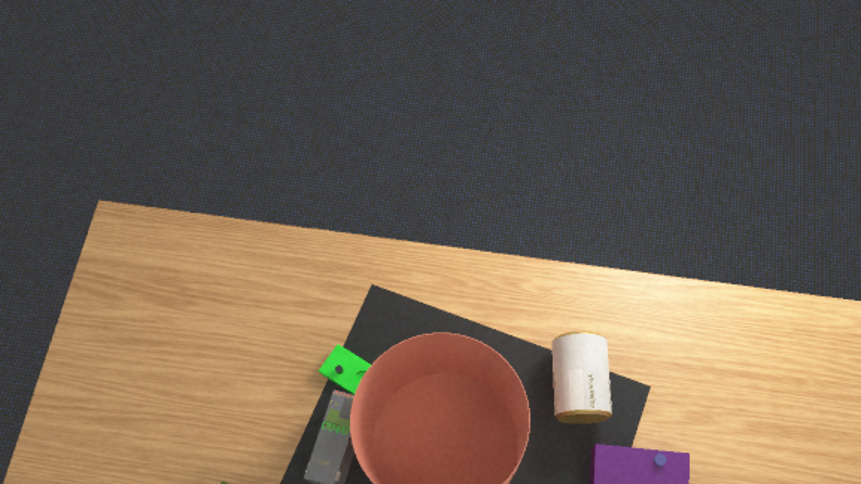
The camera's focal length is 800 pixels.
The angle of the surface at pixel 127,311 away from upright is 90°.
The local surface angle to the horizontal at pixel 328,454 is 0°.
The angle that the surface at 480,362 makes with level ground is 89°.
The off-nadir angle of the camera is 24°.
